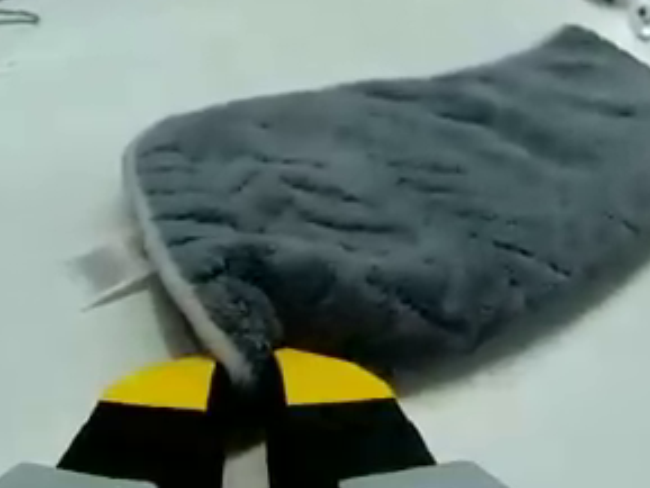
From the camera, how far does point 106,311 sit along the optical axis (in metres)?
0.147

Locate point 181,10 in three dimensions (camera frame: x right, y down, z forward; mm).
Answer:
(-181, -298, 539)

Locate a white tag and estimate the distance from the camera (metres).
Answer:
[113,270], 0.163 metres

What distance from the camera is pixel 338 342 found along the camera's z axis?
133mm

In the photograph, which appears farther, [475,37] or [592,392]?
[475,37]

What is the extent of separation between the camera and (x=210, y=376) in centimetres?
9.9

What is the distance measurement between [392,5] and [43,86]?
482 millimetres

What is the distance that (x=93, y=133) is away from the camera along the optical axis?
24.9cm

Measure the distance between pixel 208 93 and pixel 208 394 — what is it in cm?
25.6

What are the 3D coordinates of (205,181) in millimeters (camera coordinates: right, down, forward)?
(-41, -22, 161)

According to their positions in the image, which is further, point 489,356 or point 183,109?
point 183,109

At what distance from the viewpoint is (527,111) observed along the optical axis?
0.225 m

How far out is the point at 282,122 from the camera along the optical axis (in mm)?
198

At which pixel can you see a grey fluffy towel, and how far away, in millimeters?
(437, 205), 168 millimeters

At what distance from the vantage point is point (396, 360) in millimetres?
137

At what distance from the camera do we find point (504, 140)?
210 millimetres

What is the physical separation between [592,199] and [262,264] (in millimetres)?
145

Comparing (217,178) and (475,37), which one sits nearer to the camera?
(217,178)

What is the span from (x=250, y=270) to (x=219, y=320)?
0.70 inches
